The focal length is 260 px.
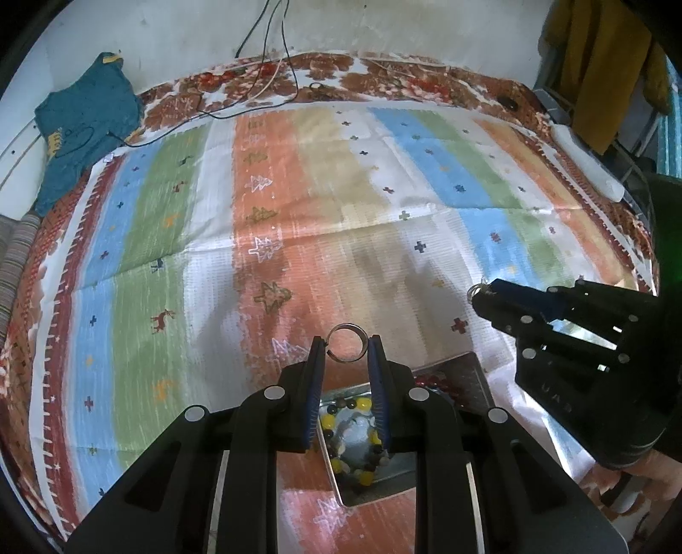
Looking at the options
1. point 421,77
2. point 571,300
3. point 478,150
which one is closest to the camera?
point 571,300

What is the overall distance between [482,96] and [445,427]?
1.076 m

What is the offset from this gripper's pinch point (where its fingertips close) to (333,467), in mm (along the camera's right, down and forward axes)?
(-10, 124, 52)

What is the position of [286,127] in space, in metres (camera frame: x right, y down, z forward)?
(-0.120, -0.311, 0.457)

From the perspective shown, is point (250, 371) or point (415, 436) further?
point (250, 371)

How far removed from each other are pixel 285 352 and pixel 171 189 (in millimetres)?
339

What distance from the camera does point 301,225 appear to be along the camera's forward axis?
0.332 meters

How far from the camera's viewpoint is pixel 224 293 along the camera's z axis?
0.269m

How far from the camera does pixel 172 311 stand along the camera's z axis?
250 mm

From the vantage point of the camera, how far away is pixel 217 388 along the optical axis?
0.214 meters

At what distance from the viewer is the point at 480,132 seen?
571 mm

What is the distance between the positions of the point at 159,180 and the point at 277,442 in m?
0.492

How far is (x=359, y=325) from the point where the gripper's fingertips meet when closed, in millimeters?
143

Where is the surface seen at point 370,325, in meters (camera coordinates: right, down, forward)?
(0.026, 0.047, 0.274)

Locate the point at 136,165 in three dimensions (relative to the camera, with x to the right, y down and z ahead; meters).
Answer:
(-0.450, -0.249, 0.387)

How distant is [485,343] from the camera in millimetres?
261

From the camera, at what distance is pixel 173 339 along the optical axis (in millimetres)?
234

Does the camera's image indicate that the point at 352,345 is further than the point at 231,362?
Yes

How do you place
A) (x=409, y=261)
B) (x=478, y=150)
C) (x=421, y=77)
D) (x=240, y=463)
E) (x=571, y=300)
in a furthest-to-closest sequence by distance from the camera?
(x=421, y=77), (x=478, y=150), (x=409, y=261), (x=571, y=300), (x=240, y=463)

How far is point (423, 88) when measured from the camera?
2.153ft

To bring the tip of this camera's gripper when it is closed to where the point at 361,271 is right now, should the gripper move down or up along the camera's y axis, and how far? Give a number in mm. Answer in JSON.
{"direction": "up", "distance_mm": 46}

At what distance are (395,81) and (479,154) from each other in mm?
400

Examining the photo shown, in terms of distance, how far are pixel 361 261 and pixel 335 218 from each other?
0.073 meters

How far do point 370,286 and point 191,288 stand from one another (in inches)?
8.24

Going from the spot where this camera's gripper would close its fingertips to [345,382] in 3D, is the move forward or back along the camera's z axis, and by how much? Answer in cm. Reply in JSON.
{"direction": "forward", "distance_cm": 11.2}

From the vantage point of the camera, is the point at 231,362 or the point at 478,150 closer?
the point at 231,362

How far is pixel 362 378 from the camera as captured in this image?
0.246 m
